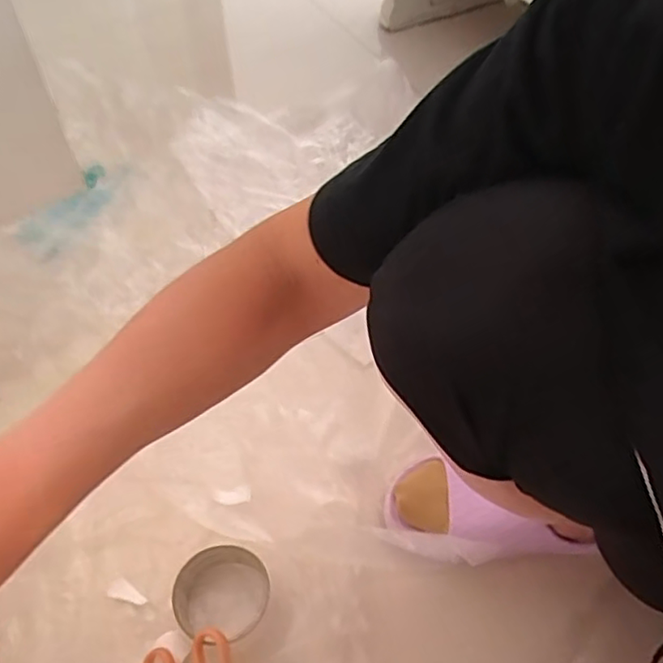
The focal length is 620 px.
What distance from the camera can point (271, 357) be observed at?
1.219ft

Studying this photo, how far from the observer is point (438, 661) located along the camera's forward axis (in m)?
0.49

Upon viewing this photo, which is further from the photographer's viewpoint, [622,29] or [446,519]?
[446,519]

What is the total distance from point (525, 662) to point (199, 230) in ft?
1.91

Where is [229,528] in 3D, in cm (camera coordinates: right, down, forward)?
(-8.9, 17.1, 53.5)

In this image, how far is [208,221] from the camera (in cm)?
78.3

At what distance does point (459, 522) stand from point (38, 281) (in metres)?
0.51

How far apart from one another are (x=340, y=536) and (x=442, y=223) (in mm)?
356

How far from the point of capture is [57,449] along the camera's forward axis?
0.877 feet

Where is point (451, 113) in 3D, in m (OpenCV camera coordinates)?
(0.053, -0.097, 0.278)

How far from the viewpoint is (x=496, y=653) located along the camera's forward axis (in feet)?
1.64

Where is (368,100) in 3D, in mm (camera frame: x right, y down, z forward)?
(56, -354, 957)

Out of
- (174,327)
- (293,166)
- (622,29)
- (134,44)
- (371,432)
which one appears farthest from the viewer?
(134,44)

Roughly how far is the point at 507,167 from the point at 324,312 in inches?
6.41

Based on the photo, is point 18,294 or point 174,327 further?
point 18,294

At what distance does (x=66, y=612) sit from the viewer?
501 mm

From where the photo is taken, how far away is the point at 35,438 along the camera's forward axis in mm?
270

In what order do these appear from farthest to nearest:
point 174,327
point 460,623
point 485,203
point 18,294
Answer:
point 18,294
point 460,623
point 174,327
point 485,203

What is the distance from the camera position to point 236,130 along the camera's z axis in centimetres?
82.3

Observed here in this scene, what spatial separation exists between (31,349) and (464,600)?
0.49 meters

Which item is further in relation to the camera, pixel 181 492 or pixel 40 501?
pixel 181 492

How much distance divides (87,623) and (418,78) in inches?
37.68

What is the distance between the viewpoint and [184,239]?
30.26 inches
